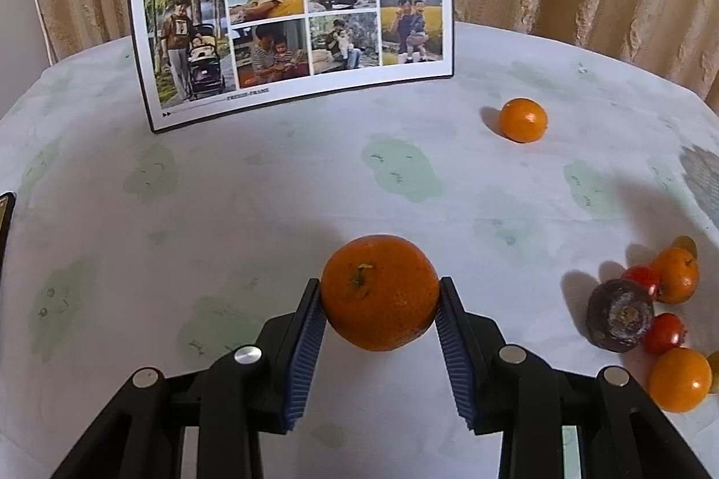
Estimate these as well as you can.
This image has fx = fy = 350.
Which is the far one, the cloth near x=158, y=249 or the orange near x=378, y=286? the cloth
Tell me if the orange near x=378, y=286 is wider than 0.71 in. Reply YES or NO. YES
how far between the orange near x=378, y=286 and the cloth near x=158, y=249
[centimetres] approx. 15.1 cm
